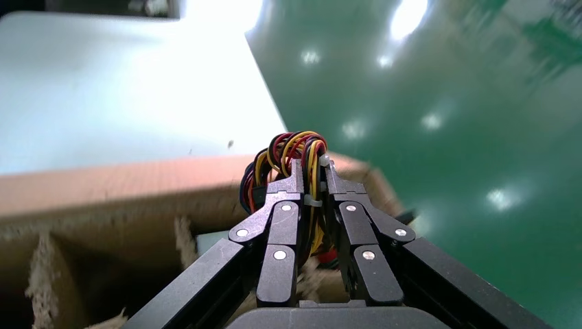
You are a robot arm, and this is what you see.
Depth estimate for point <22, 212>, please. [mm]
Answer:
206 millimetres or so.
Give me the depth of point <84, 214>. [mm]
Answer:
I'd say 222 millimetres.
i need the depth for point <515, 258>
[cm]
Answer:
About 64.0 centimetres from the camera.
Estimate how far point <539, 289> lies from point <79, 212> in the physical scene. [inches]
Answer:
They're about 31.2 inches apart.
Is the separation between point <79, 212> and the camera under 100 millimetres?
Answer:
nope
